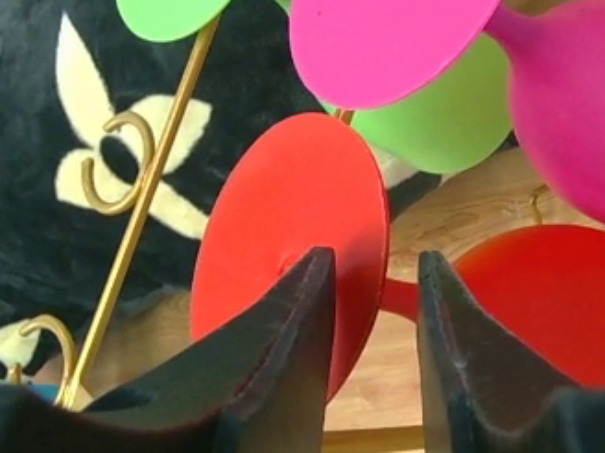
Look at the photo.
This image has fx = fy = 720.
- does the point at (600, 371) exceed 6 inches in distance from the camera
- Yes
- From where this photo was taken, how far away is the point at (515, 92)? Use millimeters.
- About 209 millimeters
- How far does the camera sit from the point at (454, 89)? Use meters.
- About 0.294 meters
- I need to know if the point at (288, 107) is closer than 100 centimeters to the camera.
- Yes
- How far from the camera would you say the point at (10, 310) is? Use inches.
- About 26.7 inches
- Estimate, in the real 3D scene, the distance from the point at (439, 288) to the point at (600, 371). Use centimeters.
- About 10.2 centimeters
